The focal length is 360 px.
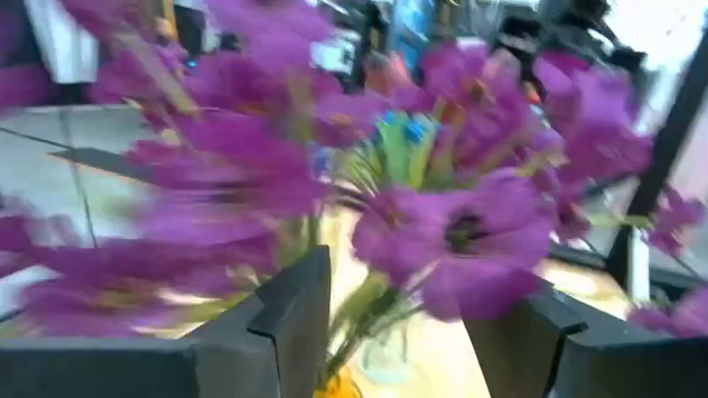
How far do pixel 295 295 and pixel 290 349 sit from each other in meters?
0.010

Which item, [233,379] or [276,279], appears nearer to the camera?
[233,379]

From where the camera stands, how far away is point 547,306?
66 millimetres

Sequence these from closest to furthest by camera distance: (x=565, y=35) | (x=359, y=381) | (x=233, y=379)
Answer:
(x=233, y=379)
(x=359, y=381)
(x=565, y=35)

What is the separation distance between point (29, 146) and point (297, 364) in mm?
4099

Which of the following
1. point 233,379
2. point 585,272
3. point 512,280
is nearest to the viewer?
point 233,379

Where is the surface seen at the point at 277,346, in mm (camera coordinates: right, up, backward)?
(-13, -25, -60)

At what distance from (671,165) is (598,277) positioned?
234 millimetres

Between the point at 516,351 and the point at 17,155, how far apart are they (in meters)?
3.848

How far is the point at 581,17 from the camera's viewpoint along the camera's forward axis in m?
0.474

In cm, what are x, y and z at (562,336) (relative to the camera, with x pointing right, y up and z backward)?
(3.3, -2.2, -5.6)

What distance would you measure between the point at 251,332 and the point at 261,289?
0.016 m

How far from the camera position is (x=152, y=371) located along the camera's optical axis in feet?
0.115

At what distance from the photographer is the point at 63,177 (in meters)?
2.527

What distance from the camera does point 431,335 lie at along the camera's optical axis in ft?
1.508

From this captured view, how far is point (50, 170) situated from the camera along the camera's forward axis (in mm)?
2638

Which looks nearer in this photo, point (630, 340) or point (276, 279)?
point (630, 340)

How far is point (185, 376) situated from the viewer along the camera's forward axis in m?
0.035

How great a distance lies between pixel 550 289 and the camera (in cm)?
7.3

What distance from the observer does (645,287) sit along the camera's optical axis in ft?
2.034

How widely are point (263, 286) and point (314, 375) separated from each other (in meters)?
0.027

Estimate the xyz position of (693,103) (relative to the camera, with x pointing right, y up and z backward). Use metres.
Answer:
(0.562, 0.158, -0.593)

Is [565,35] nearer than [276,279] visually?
No
